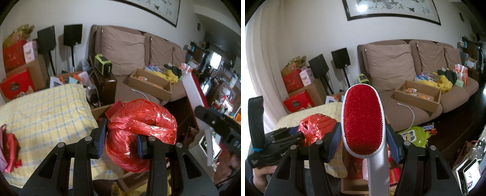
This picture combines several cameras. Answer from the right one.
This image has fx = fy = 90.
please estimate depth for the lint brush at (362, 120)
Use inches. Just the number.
4.5
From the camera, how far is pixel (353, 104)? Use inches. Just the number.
4.9
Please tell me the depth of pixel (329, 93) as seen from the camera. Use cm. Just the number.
127.6
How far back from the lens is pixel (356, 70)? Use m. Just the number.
1.232
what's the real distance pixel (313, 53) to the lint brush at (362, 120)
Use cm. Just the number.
129.1
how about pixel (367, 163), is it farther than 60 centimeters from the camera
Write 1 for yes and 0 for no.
0
